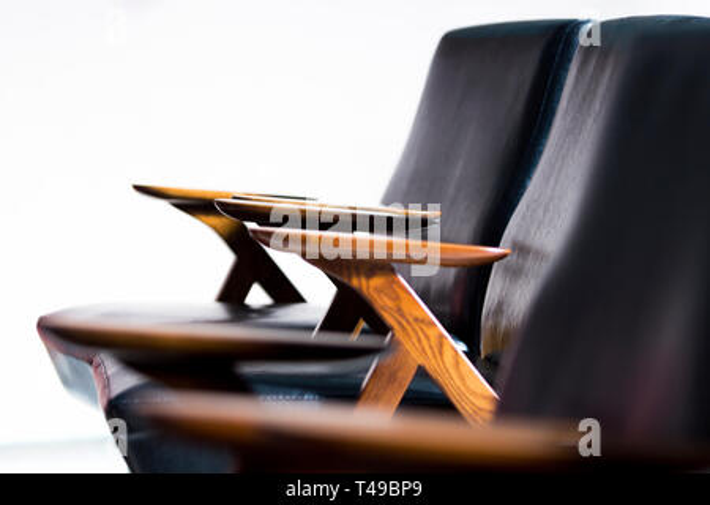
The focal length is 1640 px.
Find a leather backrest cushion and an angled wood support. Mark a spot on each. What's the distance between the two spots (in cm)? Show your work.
Leather backrest cushion: at (478, 144), depth ≈ 271.2 cm
Angled wood support: at (245, 259), depth ≈ 285.0 cm
Difference in the image plane ≈ 43.9 cm
Depth difference = 285.0 − 271.2 = 13.8 cm
Distance = √(difference in the image plane² + depth difference²) = √(43.9² + 13.8²) = 46.0 cm
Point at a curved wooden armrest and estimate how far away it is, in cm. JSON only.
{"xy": [363, 434], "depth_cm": 147.3}
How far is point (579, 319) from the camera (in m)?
1.751
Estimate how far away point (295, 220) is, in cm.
243.5
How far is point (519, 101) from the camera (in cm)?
265.8
